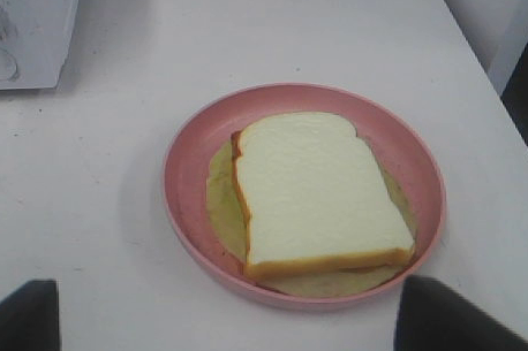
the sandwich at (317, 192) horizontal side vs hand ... Right.
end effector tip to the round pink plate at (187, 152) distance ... 34.0 cm.
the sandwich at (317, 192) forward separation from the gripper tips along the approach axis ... 25.5 cm.
